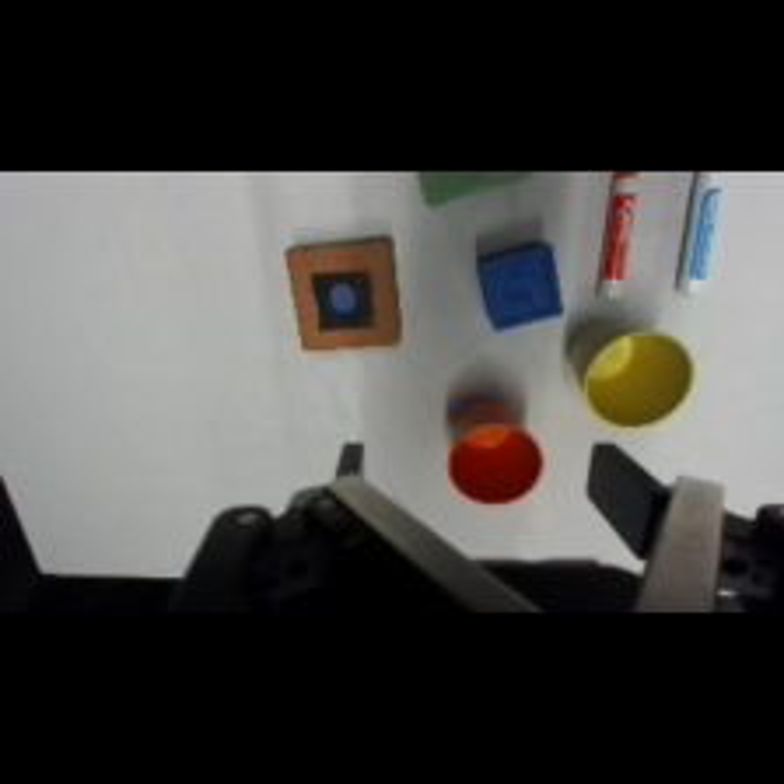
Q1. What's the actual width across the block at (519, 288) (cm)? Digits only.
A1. 5.7

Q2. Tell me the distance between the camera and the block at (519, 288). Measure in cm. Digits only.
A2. 34.4

